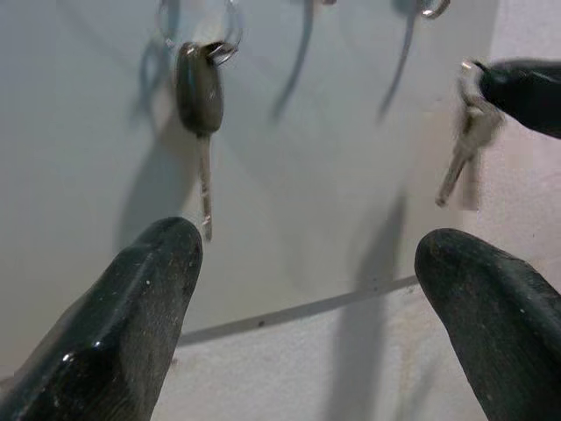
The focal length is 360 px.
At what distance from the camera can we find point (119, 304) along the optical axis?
2.41 inches

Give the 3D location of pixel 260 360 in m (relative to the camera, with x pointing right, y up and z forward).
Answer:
(-0.014, -0.090, 0.213)

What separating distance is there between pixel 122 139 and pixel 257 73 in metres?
0.064

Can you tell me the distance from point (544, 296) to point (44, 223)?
162 millimetres

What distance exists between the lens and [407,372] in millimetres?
278

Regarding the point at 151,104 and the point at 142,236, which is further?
the point at 151,104

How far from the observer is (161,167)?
0.499 ft

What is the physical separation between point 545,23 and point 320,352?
10.12 inches

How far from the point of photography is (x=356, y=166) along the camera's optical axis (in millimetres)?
196

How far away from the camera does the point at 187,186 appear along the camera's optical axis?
15.9 cm

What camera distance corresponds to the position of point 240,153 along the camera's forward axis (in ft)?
0.543

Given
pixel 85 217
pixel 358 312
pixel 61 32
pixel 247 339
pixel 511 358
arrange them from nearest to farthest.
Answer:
pixel 511 358
pixel 61 32
pixel 85 217
pixel 247 339
pixel 358 312

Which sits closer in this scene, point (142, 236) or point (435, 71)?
point (142, 236)

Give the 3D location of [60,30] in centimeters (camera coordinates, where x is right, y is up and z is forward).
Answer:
(-7.8, 6.2, 12.4)

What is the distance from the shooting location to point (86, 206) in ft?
0.475

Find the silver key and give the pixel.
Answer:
(465, 139)

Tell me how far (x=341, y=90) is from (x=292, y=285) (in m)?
0.108

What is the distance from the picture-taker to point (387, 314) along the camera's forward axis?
0.816 ft
